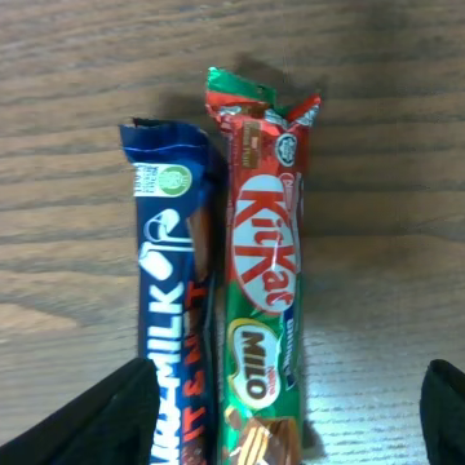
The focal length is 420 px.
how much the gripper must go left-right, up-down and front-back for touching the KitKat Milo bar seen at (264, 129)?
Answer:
0 inches to the left, 2 inches up, 2 inches forward
